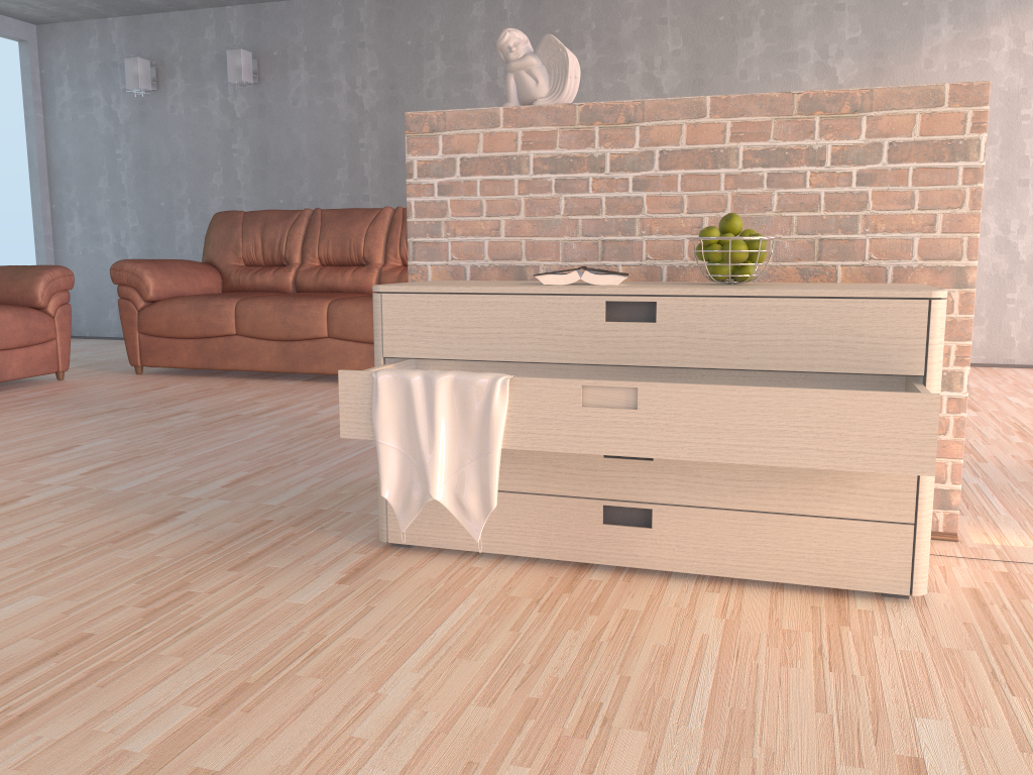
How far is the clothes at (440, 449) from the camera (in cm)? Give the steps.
Opposite edges: (477, 372), (477, 550)
Physical size ≈ 35.5 cm
Size in the image = 550 − 372 = 178 px
Focal length ≈ 890 px
Depth = focal length × physical size / size in the image = 890 × 35.5 / 178 = 177.5 cm
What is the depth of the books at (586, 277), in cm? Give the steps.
Opposite edges: (535, 275), (627, 276)
Physical size ≈ 21.0 cm
Size in the image = √((627 − 535)² + (276 − 275)²) = 92 px
Depth = focal length × physical size / size in the image = 890 × 21.0 / 92 = 203.2 cm
